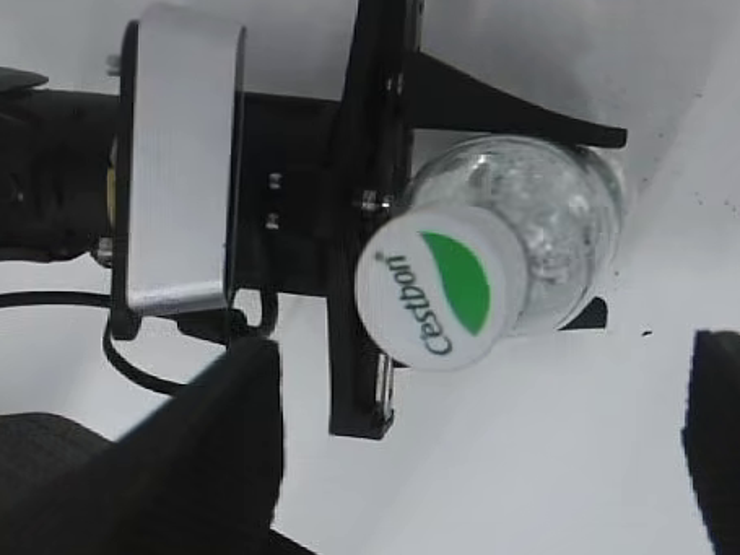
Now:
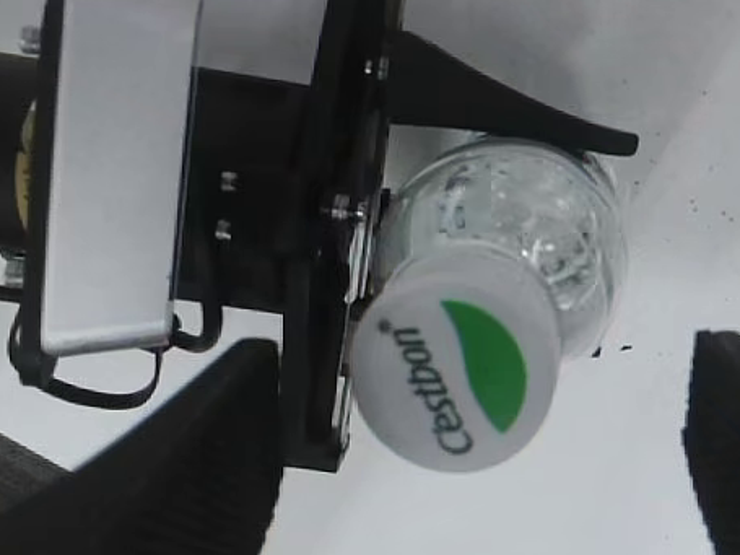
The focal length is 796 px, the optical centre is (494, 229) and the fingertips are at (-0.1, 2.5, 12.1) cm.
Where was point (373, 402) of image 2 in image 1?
[372, 319]
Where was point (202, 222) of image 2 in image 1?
[255, 217]
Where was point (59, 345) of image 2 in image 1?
[141, 302]
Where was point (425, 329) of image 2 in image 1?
[409, 257]
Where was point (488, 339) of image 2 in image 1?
[458, 261]
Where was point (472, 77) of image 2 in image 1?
[477, 85]
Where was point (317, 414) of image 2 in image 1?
[362, 387]
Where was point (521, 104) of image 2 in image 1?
[519, 107]
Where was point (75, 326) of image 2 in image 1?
[153, 285]
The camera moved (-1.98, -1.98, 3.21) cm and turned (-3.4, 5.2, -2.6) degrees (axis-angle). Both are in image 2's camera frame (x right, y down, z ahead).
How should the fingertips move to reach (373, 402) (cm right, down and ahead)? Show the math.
Match in image 1: (372, 319)
Lens distortion: small
With the camera's turn undone = (372, 319) rotated by (3.4, -5.2, 2.6) degrees = (295, 265)
Shift in y = 265 - 402 = -137 px
Pixels from centre = 265 - 229 = 36 px
Depth = (focal length * move down - pixels from centre * move ahead) / shift = (796 * (-1.98) - 36 * 3.21) / (-137) = (-1576.08 - 115.56) / (-137) = -1691.64 / (-137) = 12.3 cm
Right of the camera = (x - centre x) * depth / focal length = (373 - 494) * 12.3 / 796 = -1.9 cm
Down from the camera = (y - centre y) * depth / focal length = (402 - 229) * 12.3 / 796 = 2.7 cm
Offset = (right, down, depth) - fingertips = (-1.9, 2.7, 12.3) - (-0.1, 2.5, 12.1) = (-1.8, 0.2, 0.2) cm
Would closing now pinch that exact spot? yes
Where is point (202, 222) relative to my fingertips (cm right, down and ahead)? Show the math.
Match in image 1: (255, 217)
Lens distortion: small
With the camera's turn undone = (255, 217) rotated by (3.4, -5.2, 2.6) degrees = (175, 156)
Shift in y = 156 - 222 = -66 px
Pixels from centre = 156 - 229 = -73 px
Depth = (focal length * move down - pixels from centre * move ahead) / shift = (796 * (-1.98) - (-73) * 3.21) / (-66) = (-1576.08 - (-234.33)) / (-66) = -1341.75 / (-66) = 20.3 cm
Right of the camera = (x - centre x) * depth / focal length = (202 - 494) * 20.3 / 796 = -7.4 cm
Down from the camera = (y - centre y) * depth / focal length = (222 - 229) * 20.3 / 796 = -0.2 cm
Offset = (right, down, depth) - fingertips = (-7.4, -0.2, 20.3) - (-0.1, 2.5, 12.1) = (-7.3, -2.7, 8.2) cm
Would closing now pinch that exact spot? no
